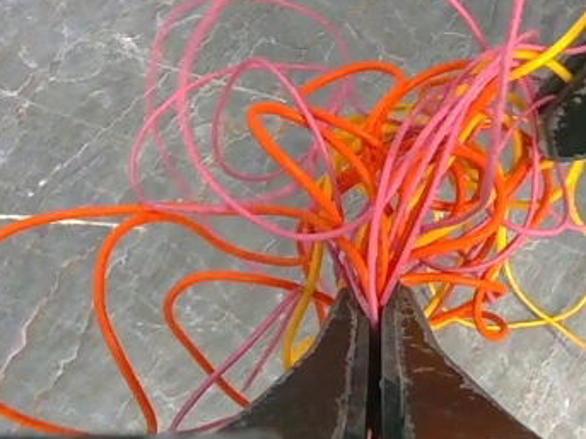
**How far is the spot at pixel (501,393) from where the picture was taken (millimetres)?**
Close to 338 millimetres.

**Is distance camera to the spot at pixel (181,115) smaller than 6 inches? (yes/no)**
No.

